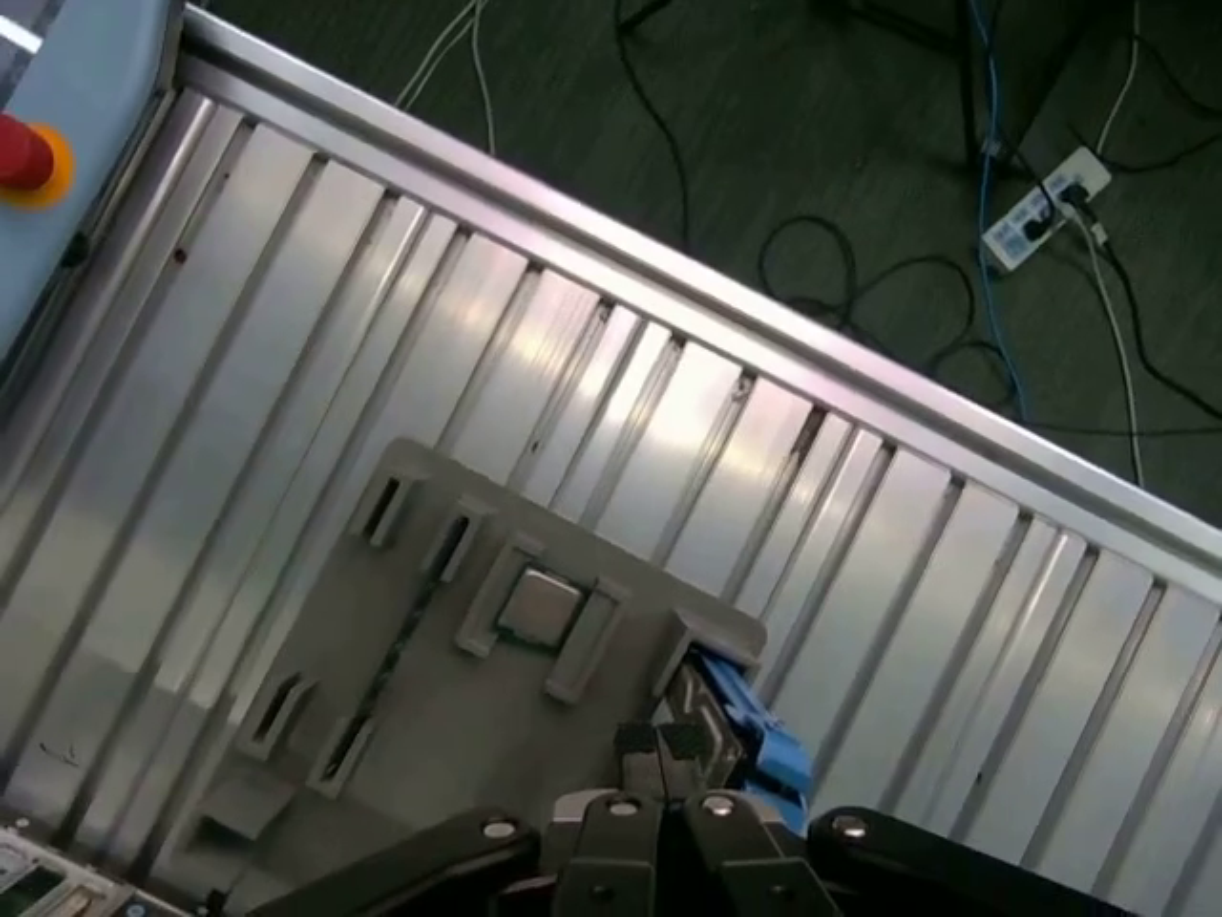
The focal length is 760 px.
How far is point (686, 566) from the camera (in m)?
0.38
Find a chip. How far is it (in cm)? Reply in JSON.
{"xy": [539, 604], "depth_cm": 35.8}
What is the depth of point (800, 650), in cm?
38.1
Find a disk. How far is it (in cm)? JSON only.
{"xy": [755, 734], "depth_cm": 22.9}
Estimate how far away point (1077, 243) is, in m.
1.25
